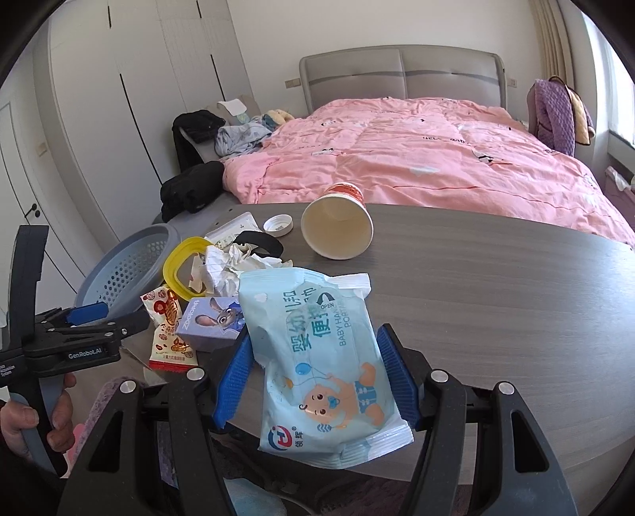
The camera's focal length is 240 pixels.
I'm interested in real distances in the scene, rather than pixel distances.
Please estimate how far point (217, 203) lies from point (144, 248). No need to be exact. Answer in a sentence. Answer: Point (144, 248) lies at a distance from point (217, 203) of about 43 centimetres.
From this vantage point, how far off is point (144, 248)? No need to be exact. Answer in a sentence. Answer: Looking through the camera, point (144, 248) is about 44 centimetres away.
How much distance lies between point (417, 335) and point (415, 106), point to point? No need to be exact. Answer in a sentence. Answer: The vector from point (417, 335) to point (415, 106) has a length of 192 centimetres.
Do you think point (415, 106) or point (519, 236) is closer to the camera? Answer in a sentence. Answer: Between point (415, 106) and point (519, 236), the one that comes first in depth is point (519, 236).
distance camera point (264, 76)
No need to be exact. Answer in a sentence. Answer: The camera's distance to point (264, 76) comes out to 200 centimetres.
